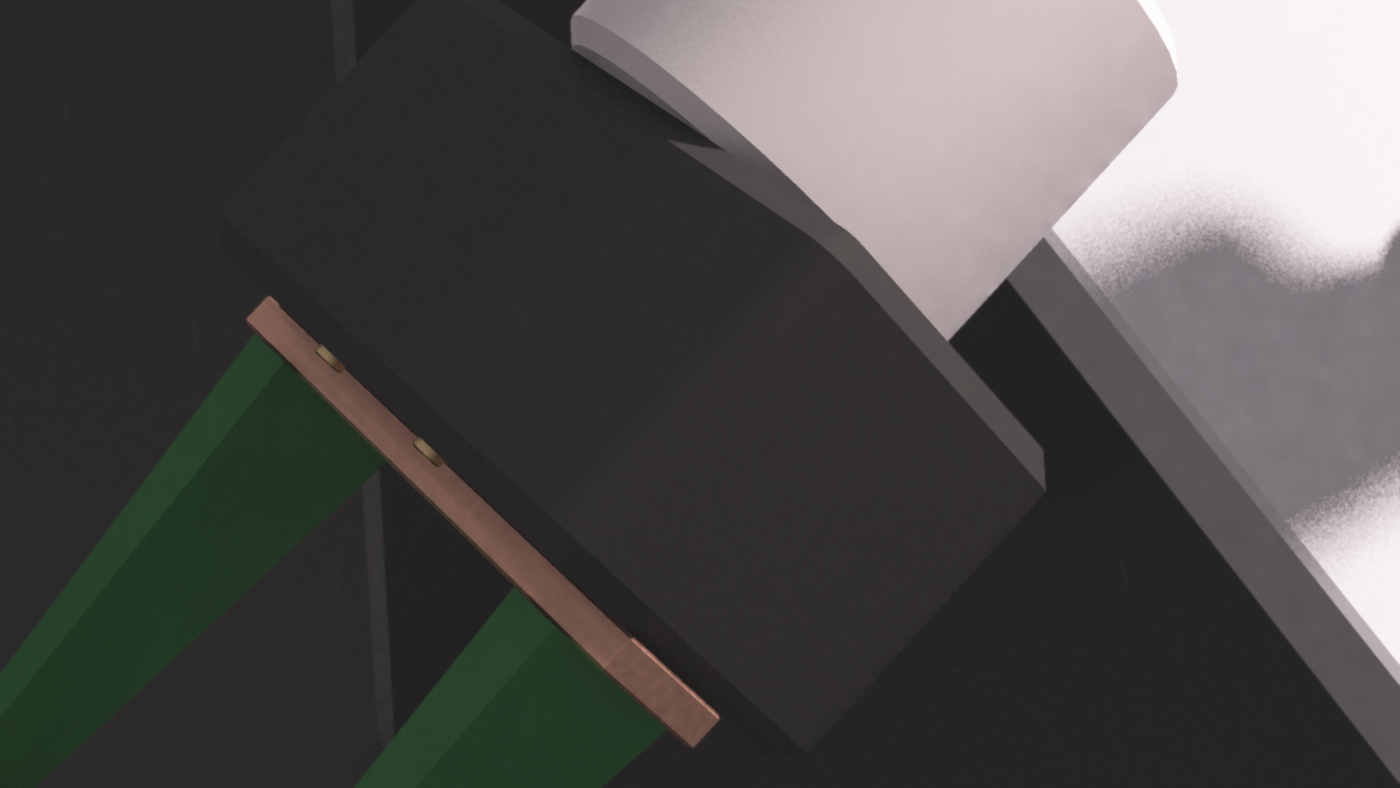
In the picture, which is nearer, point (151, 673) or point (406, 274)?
point (406, 274)

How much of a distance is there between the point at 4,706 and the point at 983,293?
0.16 meters

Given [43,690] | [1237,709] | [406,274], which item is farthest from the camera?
[1237,709]

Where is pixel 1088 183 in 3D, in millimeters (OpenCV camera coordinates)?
(56, -30, 463)

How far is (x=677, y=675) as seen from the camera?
0.42 meters

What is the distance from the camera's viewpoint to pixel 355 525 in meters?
1.65

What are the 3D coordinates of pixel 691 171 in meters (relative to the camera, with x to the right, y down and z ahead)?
(-0.001, -0.030, 0.427)

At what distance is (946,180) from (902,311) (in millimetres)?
33

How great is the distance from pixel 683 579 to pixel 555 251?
0.172ft

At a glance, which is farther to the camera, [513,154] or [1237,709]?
[1237,709]

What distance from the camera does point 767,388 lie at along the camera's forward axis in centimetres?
40.5

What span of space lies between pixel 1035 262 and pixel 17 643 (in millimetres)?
955

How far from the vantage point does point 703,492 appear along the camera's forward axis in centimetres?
40.6

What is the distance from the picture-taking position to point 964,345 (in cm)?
153.9

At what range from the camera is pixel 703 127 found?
0.44 m

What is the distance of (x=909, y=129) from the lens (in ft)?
1.43

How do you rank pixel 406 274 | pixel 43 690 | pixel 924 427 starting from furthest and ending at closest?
pixel 43 690 > pixel 406 274 > pixel 924 427

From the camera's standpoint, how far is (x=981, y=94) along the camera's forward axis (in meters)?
0.44

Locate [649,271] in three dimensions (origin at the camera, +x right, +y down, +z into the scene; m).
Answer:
(-0.007, -0.016, 0.420)

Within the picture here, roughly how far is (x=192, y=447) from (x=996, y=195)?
0.13 m

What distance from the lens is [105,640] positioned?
1.610 feet

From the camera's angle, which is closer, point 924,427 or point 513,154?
point 924,427

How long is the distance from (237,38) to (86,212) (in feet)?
0.50
